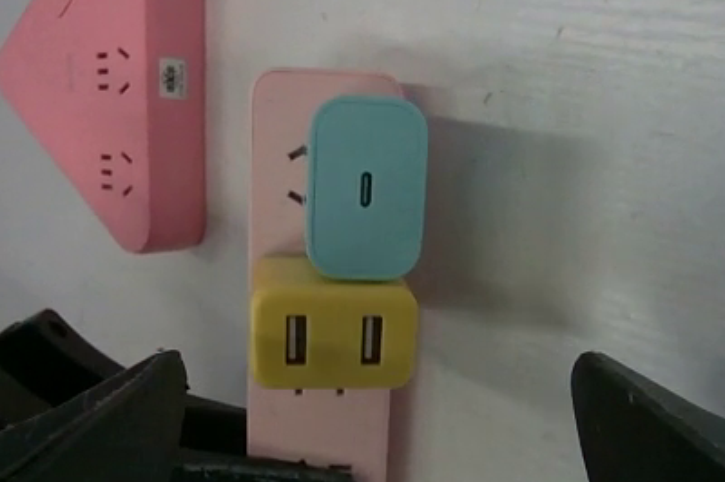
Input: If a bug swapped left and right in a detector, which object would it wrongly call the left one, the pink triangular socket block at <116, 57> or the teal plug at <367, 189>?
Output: The teal plug.
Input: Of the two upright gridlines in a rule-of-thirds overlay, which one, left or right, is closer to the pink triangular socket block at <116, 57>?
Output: Left.
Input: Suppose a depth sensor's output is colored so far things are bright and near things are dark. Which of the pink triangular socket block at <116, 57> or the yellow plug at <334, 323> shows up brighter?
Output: The pink triangular socket block.
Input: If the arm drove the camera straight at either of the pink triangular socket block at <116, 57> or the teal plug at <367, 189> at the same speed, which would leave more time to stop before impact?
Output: The pink triangular socket block.
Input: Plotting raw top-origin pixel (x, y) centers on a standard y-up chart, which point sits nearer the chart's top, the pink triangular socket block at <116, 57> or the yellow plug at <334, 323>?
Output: The yellow plug.
